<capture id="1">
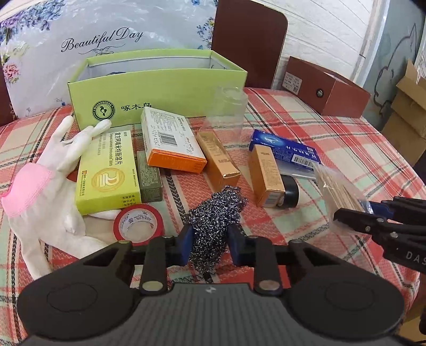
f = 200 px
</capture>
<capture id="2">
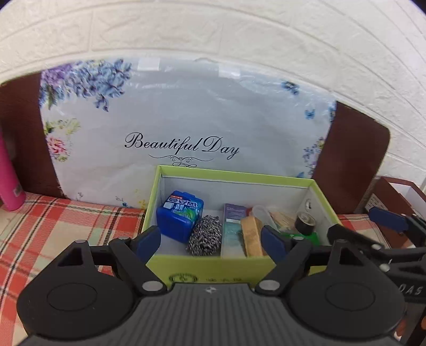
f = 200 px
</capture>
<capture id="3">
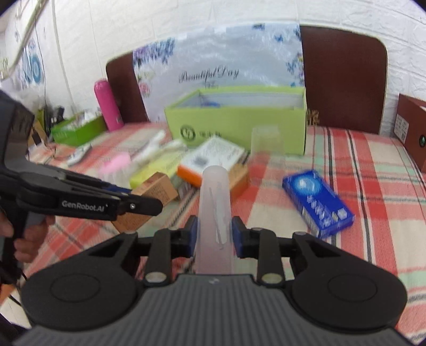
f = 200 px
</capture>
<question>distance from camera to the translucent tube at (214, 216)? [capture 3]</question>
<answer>13.8 cm, roughly.</answer>
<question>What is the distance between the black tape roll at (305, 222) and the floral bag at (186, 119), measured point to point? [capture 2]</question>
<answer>Roughly 24.0 cm in a straight line.</answer>
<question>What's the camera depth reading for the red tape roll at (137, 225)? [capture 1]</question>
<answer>Roughly 18.4 cm from the viewpoint.</answer>
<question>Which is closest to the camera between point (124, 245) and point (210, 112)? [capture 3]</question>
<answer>Point (124, 245), I think.</answer>
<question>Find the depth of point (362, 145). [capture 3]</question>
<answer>Roughly 32.0 cm from the viewpoint.</answer>
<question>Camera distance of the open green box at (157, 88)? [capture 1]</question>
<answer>Somewhere near 26.1 cm.</answer>
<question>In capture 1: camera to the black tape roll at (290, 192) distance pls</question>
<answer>It's 21.2 cm away.</answer>
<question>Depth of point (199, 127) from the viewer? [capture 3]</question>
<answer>Its depth is about 38.6 cm.</answer>
